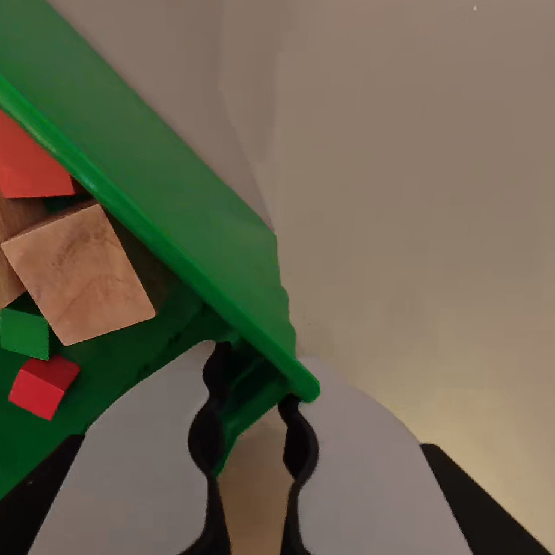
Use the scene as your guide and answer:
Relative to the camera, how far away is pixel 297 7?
0.17 meters

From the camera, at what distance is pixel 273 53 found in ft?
0.57

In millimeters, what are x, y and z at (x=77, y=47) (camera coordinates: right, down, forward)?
(-57, -60, 151)

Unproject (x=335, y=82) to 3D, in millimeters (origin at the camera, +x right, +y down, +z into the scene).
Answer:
(18, -58, 176)

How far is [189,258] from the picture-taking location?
0.10 m

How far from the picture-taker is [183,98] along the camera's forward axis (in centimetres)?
18.0

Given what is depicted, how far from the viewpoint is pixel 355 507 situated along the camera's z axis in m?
0.07

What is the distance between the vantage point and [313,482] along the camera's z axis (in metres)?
0.08

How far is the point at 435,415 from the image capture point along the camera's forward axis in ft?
0.71

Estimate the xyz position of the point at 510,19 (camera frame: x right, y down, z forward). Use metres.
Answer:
(0.067, -0.071, 0.168)

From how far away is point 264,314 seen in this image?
0.11 m

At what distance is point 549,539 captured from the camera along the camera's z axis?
9.35 inches
